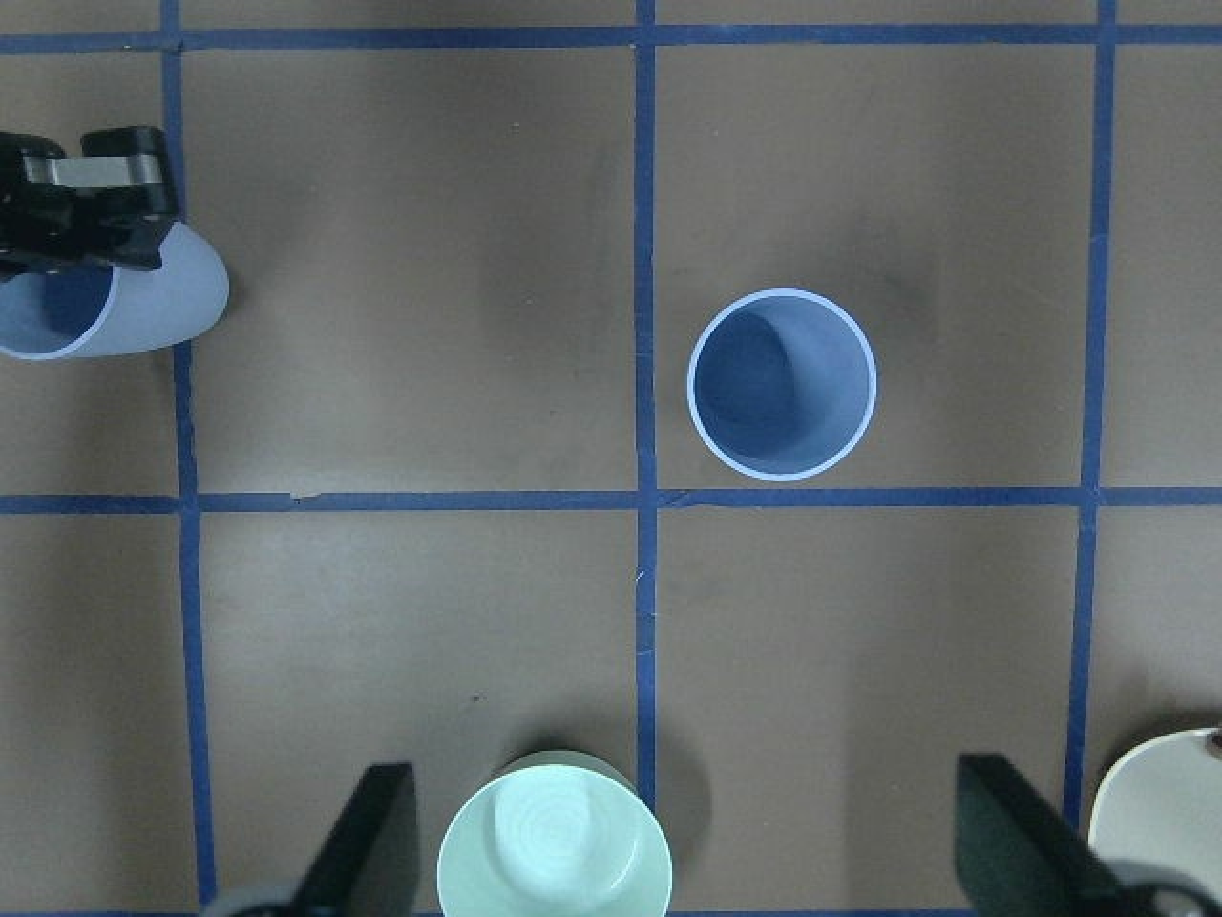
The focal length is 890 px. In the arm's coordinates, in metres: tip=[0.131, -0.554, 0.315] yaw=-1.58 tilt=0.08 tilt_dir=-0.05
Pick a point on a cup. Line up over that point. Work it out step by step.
Cup: pixel (783, 377)
Going straight down, the gripper lands at: (638, 546)
Offset right in the picture ≈ 0.078 m
Offset up in the picture ≈ 0.089 m
Picture right, in the arm's axes = (cos(yaw), sin(yaw)) = (cos(-1.58), sin(-1.58)) = (-0.009, -1.000)
Picture up, in the arm's axes = (-sin(yaw), cos(yaw)) = (1.000, -0.009)
Move = offset right * picture right + offset up * picture up = 0.078 * (-0.009, -1.000) + 0.089 * (1.000, -0.009) = (0.088, -0.079) m
Goal = tip + move = (0.131, -0.554) + (0.088, -0.079) = (0.219, -0.633) m
Distance to move = sqrt(0.088^2 + (-0.079)^2) = 0.118 m
Lined up before the move (within 0.02 m)? 0.118 >= 0.02, so no
